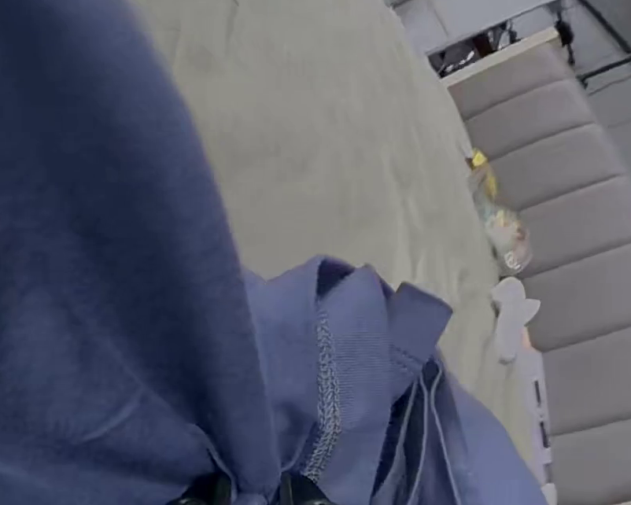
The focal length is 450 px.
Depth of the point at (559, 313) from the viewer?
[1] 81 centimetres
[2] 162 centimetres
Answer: 1
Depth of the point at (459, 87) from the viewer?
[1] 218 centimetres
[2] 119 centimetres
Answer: 2
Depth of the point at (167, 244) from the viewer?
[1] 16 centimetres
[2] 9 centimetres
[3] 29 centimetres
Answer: 2
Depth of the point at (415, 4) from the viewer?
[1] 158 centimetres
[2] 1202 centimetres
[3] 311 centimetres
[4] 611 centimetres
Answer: 3
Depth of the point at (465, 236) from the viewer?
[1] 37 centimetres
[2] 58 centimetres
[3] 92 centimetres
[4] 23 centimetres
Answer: 2
